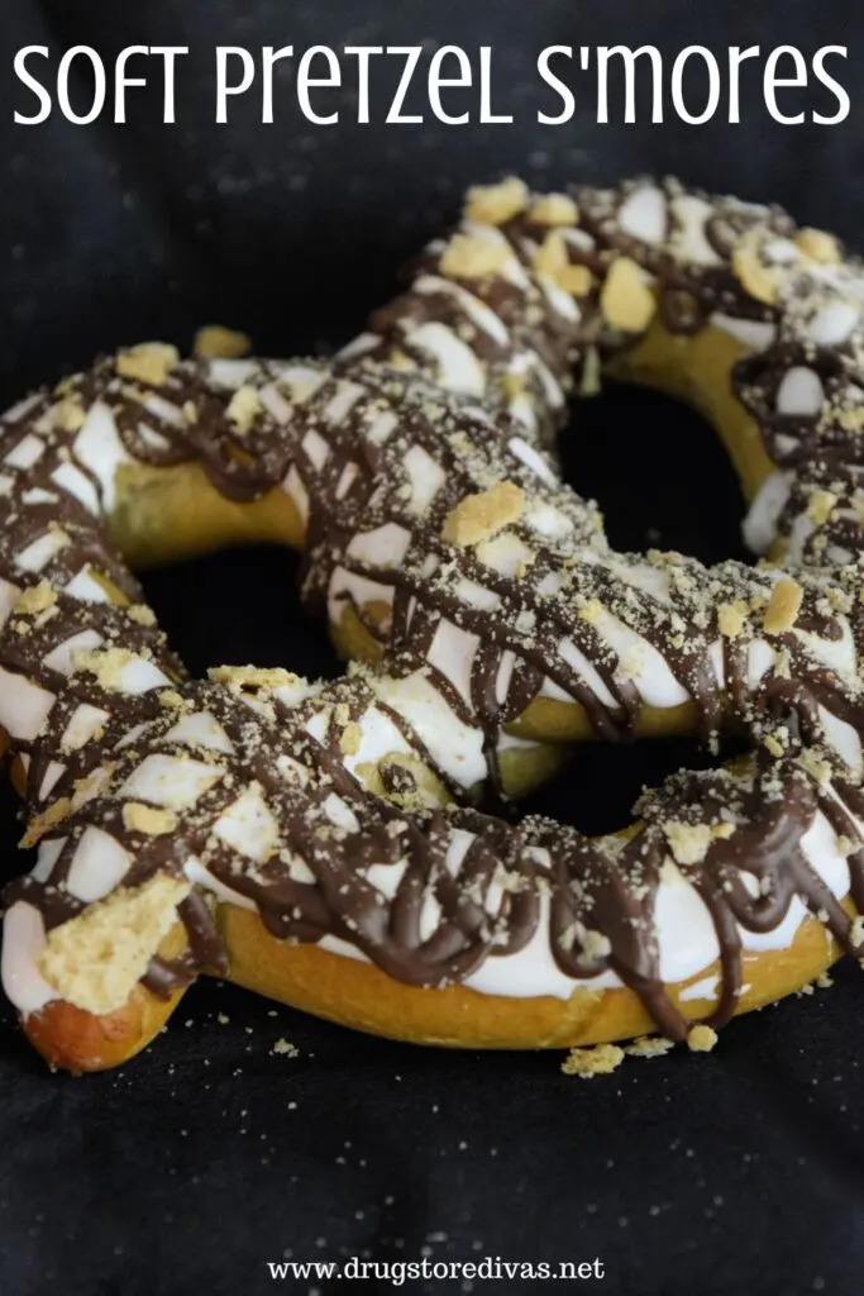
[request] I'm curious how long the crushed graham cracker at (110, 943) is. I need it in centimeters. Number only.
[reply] 2.1
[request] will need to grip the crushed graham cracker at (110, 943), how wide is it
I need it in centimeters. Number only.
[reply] 1.1
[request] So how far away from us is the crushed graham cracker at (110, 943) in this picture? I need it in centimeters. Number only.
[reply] 27.2
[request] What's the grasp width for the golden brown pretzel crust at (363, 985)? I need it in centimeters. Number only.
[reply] 10.3
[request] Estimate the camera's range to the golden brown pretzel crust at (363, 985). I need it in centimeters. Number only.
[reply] 27.8
